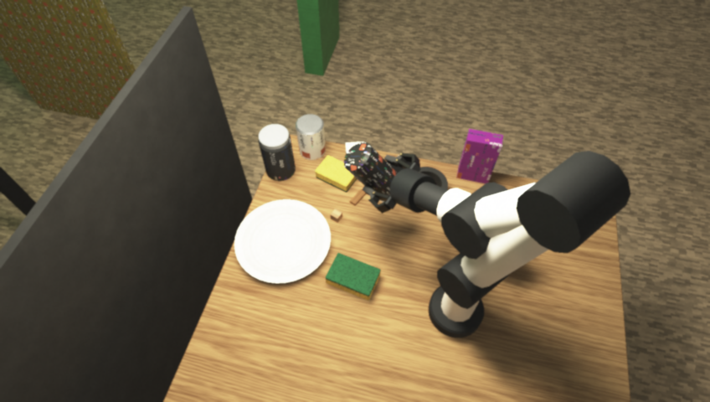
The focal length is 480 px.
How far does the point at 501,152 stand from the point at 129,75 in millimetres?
1680

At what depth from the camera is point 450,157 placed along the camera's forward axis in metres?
2.209

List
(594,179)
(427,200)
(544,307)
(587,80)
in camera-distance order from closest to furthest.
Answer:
(594,179)
(427,200)
(544,307)
(587,80)

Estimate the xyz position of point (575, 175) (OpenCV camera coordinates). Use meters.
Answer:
(0.261, -0.030, 0.563)

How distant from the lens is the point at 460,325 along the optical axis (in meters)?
1.015

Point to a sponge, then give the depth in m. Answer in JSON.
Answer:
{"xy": [335, 174], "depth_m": 1.249}

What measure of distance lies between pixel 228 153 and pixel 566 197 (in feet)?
3.662

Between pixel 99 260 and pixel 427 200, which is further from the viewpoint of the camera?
pixel 99 260

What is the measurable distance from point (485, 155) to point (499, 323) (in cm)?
40.5

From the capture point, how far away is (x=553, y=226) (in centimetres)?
57.1

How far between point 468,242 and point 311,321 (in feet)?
1.473

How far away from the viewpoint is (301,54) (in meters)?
2.626

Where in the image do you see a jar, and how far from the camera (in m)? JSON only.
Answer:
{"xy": [277, 152], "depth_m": 1.175}

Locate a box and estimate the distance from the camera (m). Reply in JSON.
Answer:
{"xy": [479, 156], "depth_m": 1.189}

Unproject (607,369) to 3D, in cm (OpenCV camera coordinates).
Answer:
(52.8, 35.3, 99.6)

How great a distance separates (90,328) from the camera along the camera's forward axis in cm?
96.4

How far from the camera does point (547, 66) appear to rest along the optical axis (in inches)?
100.89

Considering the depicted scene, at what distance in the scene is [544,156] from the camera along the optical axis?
2210 mm

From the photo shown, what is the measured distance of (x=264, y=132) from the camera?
118.1 centimetres

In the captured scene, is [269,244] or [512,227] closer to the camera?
[512,227]
